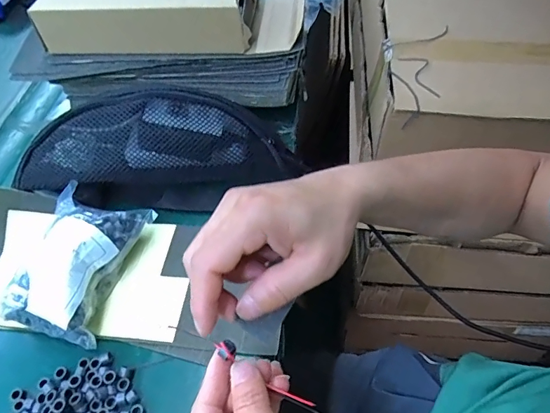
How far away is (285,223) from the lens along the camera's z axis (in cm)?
22.7

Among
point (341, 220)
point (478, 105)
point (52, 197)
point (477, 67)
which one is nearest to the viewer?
point (341, 220)

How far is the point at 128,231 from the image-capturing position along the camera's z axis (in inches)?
15.47

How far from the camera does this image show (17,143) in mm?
530

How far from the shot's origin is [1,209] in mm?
423

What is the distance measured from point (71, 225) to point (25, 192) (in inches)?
3.56

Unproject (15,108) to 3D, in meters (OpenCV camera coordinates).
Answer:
(-0.352, -0.133, 0.555)

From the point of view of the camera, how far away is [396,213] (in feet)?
0.97

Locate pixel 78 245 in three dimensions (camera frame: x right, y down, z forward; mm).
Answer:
(-171, 34, 359)

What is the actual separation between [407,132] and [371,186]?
26.5 cm

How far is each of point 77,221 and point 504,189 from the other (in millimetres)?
371

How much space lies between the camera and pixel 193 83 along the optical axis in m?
0.49

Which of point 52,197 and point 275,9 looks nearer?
point 52,197

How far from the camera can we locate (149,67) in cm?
47.2

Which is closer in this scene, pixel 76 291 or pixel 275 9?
pixel 76 291

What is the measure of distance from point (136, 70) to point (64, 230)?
0.692 feet

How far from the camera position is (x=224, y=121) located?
0.42 m

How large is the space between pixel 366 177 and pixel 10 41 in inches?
26.81

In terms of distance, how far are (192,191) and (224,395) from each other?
9.41 inches

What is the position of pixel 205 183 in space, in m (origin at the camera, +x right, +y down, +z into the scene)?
(-0.075, -0.025, 0.446)

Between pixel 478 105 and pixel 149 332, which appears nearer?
pixel 149 332

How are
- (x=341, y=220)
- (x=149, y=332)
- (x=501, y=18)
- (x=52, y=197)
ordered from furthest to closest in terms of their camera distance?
(x=501, y=18) → (x=52, y=197) → (x=149, y=332) → (x=341, y=220)

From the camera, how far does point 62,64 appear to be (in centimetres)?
47.2
